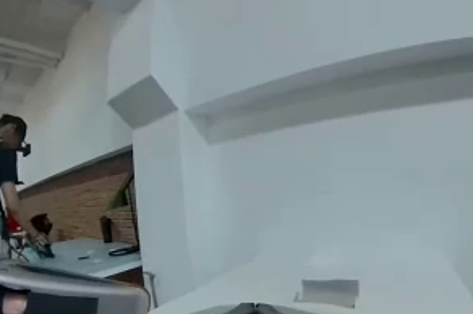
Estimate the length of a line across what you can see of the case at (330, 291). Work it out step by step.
True size ~ 15.2 cm
Edge pixels: (301, 287), (358, 295)
Apparent size = sqrt((358 - 301)**2 + (295 - 287)**2) = 58 px
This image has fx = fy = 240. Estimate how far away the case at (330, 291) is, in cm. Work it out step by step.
Distance = focal length * true size / apparent size = 240 * 15.2 / 58 = 62.9 cm
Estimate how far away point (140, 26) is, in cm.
102.1
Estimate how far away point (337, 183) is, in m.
0.929
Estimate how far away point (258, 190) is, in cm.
110.0
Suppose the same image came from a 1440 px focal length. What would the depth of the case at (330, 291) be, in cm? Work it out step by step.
Distance = focal length * true size / apparent size = 1440 * 15.2 / 58 = 377.4 cm
